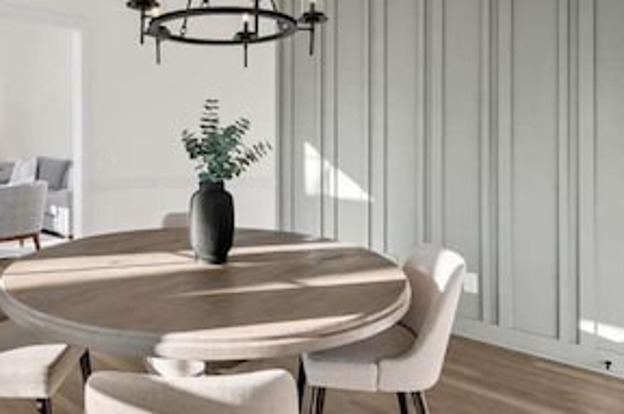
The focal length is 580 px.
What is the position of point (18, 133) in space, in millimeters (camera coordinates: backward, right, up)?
(-8624, -4724, 1167)

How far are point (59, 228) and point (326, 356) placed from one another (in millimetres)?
5384

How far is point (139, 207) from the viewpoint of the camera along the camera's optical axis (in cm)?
446

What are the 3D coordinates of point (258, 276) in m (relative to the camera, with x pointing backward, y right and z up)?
(-2.05, -0.20, -0.23)

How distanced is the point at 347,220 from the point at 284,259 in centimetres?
219

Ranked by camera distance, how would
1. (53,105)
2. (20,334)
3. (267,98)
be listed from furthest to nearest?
1. (53,105)
2. (267,98)
3. (20,334)

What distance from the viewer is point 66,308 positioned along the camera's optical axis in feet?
5.13

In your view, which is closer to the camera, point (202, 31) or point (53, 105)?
point (202, 31)

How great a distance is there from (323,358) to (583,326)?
206 centimetres

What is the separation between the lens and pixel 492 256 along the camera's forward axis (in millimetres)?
3909

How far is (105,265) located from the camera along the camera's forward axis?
2.07 meters

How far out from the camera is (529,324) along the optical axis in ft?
12.5

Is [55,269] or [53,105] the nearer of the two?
[55,269]

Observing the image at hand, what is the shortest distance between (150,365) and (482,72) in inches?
103

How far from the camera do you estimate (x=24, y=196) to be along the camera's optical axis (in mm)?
5269

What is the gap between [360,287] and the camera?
6.45ft

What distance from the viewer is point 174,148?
15.2ft

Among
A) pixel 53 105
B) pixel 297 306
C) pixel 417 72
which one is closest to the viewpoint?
pixel 297 306

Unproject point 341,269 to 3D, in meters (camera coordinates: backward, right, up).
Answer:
(-2.20, 0.08, -0.21)

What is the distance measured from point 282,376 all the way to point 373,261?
115 cm

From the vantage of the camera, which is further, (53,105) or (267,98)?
(53,105)

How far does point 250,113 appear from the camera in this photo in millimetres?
4918

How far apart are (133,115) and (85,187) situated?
26.8 inches
